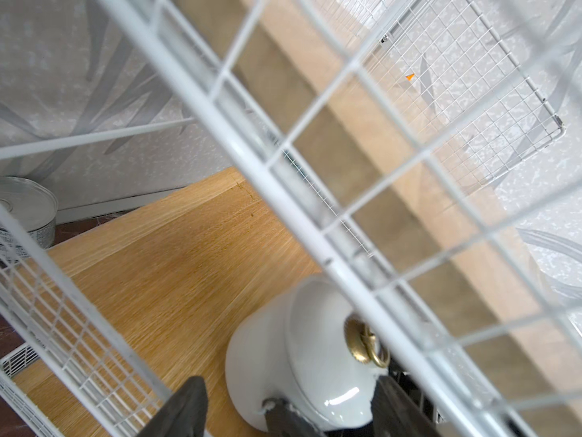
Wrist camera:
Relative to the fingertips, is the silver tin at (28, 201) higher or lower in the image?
The silver tin at (28, 201) is higher in the image.
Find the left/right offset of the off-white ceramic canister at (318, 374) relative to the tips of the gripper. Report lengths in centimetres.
It comes to 1.4 centimetres right.
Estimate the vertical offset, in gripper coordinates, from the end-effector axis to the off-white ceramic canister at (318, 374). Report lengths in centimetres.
Go 2.4 centimetres down.
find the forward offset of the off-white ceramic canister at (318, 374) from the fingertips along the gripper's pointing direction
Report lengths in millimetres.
Roughly 24 millimetres.
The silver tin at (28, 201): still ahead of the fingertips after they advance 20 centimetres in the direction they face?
Yes
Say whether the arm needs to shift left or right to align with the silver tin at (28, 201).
Should be left.
